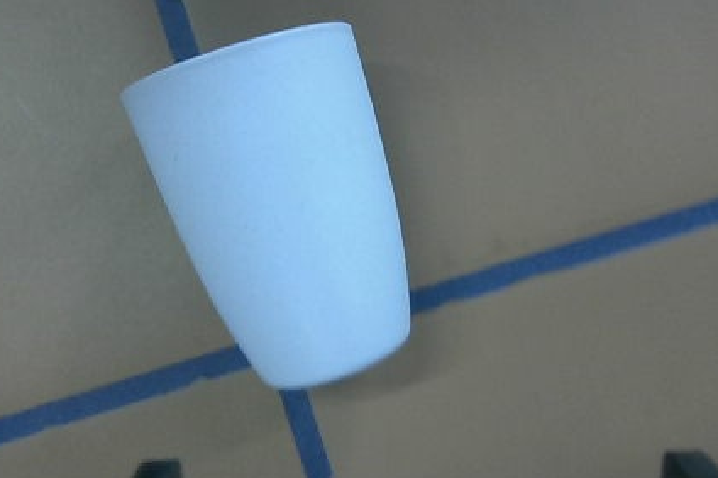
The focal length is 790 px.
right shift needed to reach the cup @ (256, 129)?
nope
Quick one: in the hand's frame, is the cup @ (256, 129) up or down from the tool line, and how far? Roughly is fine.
up: 3 inches
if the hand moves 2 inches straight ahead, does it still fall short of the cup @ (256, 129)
yep
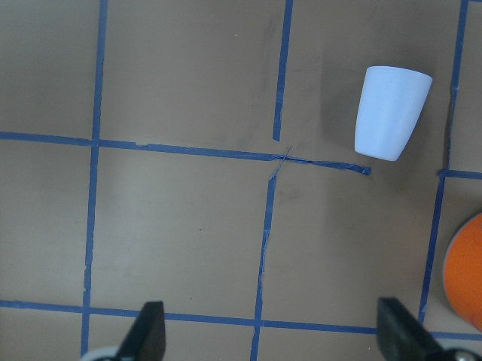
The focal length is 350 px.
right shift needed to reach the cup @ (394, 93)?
yep
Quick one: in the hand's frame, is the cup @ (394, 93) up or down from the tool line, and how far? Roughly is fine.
up: 5 inches
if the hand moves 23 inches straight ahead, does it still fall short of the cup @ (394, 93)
nope
